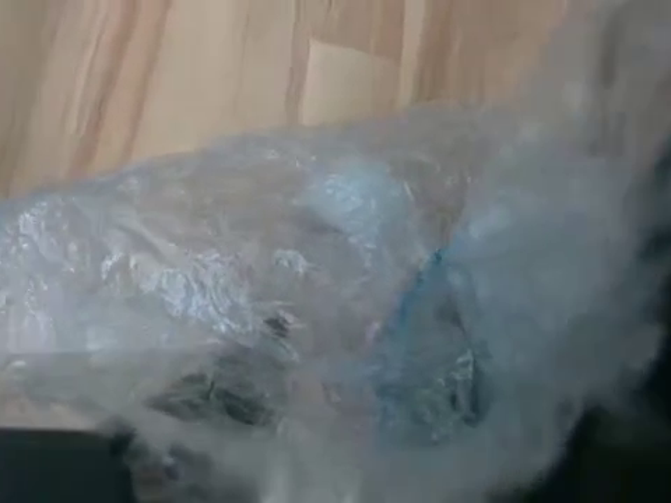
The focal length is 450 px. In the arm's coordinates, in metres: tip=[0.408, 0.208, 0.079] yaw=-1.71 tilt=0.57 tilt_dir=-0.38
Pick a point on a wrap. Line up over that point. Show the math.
Wrap: at (221, 280)
Going straight down, the gripper lands at: (317, 334)
Error right in the image ≈ -0.038 m
Error up in the image ≈ 0.021 m
Image right, in the arm's axes = (cos(yaw), sin(yaw)) = (cos(-1.71), sin(-1.71)) = (-0.139, -0.990)
Image up, in the arm's axes = (-sin(yaw), cos(yaw)) = (0.990, -0.139)
Move = error right * image right + error up * image up = -0.038 * (-0.139, -0.990) + 0.021 * (0.990, -0.139) = (0.026, 0.035) m
New position = tip + move = (0.408, 0.208) + (0.026, 0.035) = (0.434, 0.243) m
Length of the move = sqrt(0.026^2 + 0.035^2) = 0.044 m
Already lined up (within 0.02 m)? 0.044 >= 0.02, so no
